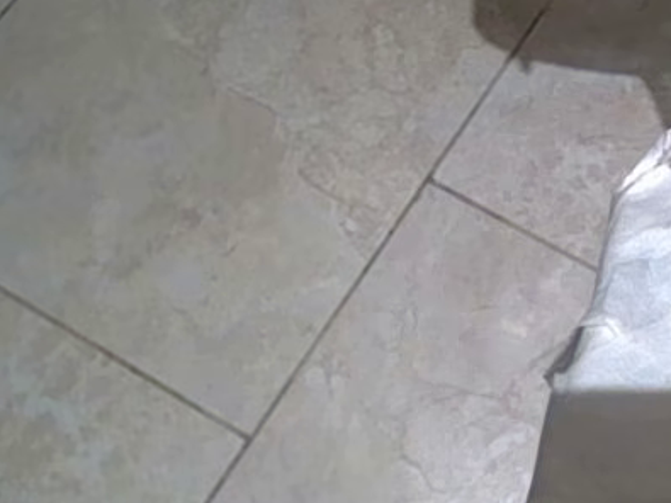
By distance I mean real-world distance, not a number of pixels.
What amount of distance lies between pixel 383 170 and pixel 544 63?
0.443 ft

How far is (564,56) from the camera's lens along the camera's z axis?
0.766 meters

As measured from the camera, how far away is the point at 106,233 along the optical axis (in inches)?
31.08

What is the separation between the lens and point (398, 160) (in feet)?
2.510

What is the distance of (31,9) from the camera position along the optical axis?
2.845ft

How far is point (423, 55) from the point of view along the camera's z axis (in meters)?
0.790

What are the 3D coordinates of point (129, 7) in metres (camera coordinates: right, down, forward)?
(-0.140, -0.174, 0.851)

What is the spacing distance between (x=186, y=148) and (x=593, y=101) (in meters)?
0.279

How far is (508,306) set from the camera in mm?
712

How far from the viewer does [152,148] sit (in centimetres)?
80.6

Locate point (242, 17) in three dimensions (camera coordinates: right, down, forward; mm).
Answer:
(-62, -166, 830)

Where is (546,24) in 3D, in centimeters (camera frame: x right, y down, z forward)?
(14.8, -16.1, 77.8)

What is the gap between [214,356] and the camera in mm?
742

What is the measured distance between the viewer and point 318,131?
78.5 centimetres
